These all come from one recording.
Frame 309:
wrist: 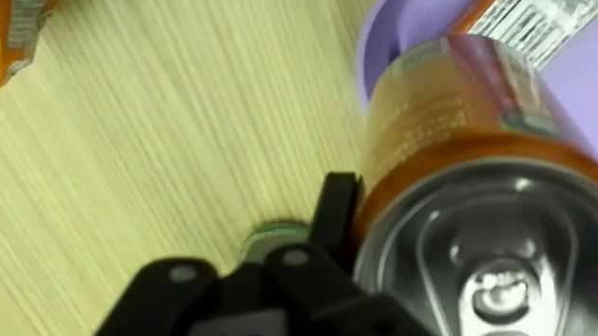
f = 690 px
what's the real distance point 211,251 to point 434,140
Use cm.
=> About 29.4 cm, straight-line.
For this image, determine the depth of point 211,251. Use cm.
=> It's 41.4 cm away.
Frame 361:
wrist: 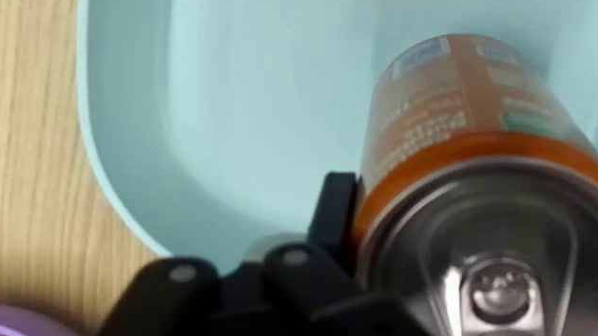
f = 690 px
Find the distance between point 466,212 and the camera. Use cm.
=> About 12.9 cm.
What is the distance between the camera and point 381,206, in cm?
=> About 13.2 cm.
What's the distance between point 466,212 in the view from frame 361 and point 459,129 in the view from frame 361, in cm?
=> 1.7 cm or so.
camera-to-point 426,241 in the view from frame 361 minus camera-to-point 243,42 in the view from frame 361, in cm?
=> I'd say -11.2 cm.
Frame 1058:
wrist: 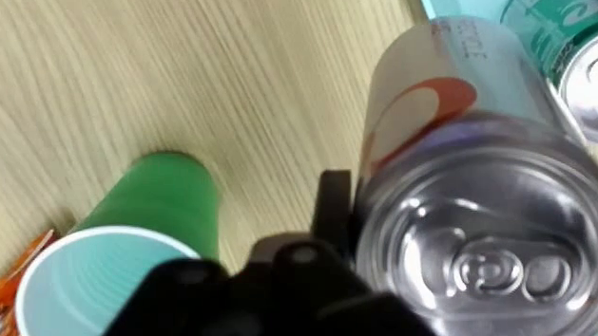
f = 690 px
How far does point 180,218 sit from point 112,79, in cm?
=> Roughly 11.2 cm in a straight line.
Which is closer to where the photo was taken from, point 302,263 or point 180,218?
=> It looks like point 302,263 is nearer.
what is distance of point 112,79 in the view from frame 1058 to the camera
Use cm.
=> Close to 39.4 cm.
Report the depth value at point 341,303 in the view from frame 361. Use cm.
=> It's roughly 10.2 cm from the lens.
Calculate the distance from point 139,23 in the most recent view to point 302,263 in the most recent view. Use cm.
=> Somewhere around 29.2 cm.
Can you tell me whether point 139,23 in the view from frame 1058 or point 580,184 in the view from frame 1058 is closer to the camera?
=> It looks like point 580,184 in the view from frame 1058 is nearer.
